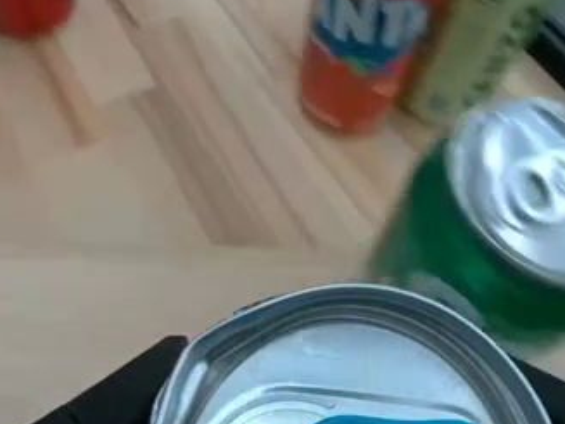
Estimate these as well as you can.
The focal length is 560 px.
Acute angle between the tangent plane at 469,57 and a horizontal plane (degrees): 89
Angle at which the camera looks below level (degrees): 58
